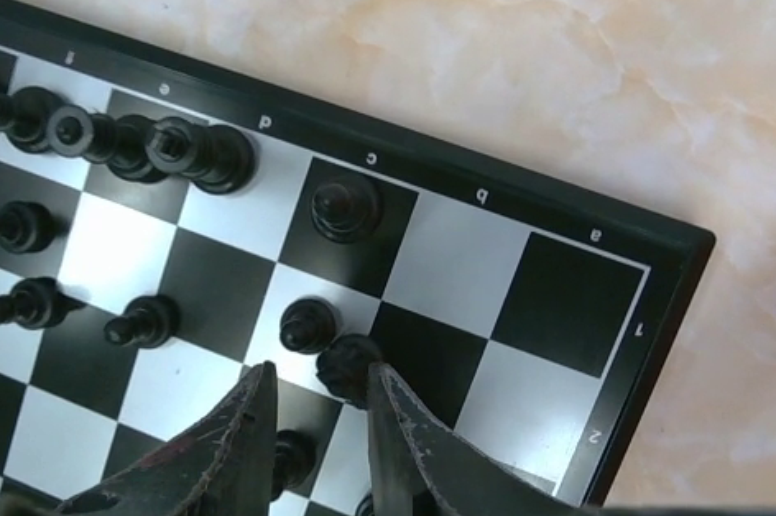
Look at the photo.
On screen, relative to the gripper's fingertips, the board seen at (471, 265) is higher.
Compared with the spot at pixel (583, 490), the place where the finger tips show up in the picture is higher.
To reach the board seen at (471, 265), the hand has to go right.
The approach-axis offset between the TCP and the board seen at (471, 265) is 38 mm.
